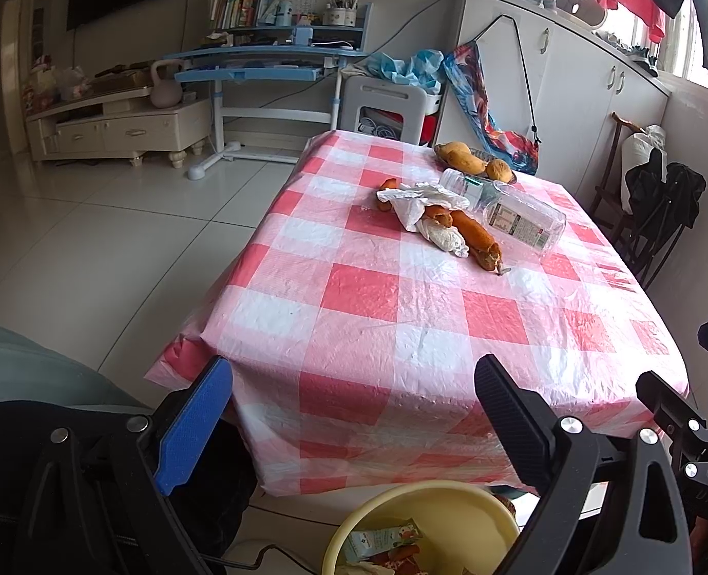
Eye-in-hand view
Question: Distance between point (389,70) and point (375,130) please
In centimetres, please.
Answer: 27.4

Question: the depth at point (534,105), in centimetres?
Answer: 101.2

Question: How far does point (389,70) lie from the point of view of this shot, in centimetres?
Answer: 101.8

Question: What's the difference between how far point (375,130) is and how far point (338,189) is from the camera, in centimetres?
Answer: 85.1

